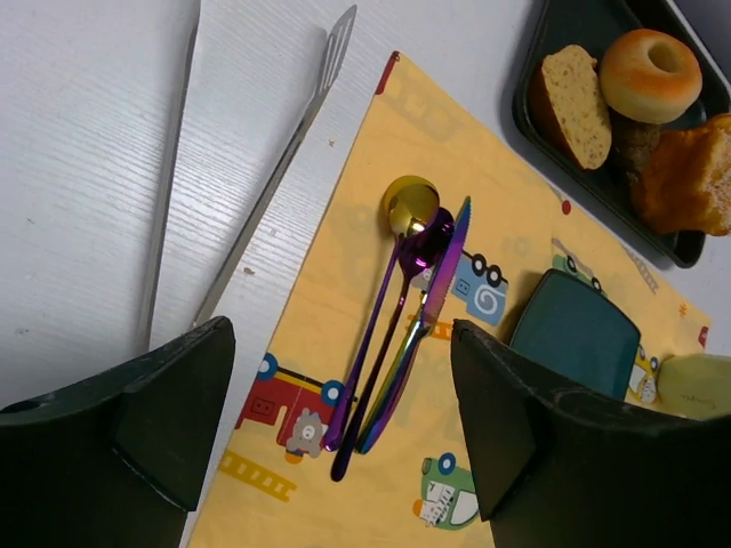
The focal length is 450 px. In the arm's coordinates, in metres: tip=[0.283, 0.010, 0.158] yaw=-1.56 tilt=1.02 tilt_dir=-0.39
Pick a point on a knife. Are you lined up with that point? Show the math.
Knife: at (423, 325)
Where the gripper would land if it went straight down: (222, 310)
Error right in the image ≈ 0.152 m
Error up in the image ≈ -0.016 m
Image right, in the arm's axes = (cos(yaw), sin(yaw)) = (cos(-1.56), sin(-1.56)) = (0.011, -1.000)
Image up, in the arm's axes = (-sin(yaw), cos(yaw)) = (1.000, 0.011)
Move = error right × image right + error up × image up = 0.152 × (0.011, -1.000) + (-0.016) × (1.000, 0.011) = (-0.014, -0.152) m
Goal = tip + move = (0.283, 0.010) + (-0.014, -0.152) = (0.269, -0.142) m
Distance to move = √((-0.014)² + (-0.152)²) = 0.153 m
Lined up (within 0.02 m)? 0.153 ≥ 0.02, so no
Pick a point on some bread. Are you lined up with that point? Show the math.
Bread: at (569, 113)
Where the gripper would land if it went straight down: (222, 310)
Error right in the image ≈ 0.293 m
Error up in the image ≈ 0.170 m
Image right, in the arm's axes = (cos(yaw), sin(yaw)) = (cos(-1.56), sin(-1.56)) = (0.011, -1.000)
Image up, in the arm's axes = (-sin(yaw), cos(yaw)) = (1.000, 0.011)
Move = error right × image right + error up × image up = 0.293 × (0.011, -1.000) + 0.170 × (1.000, 0.011) = (0.173, -0.291) m
Goal = tip + move = (0.283, 0.010) + (0.173, -0.291) = (0.456, -0.281) m
Distance to move = √(0.173² + (-0.291)²) = 0.339 m
Lined up (within 0.02 m)? 0.339 ≥ 0.02, so no
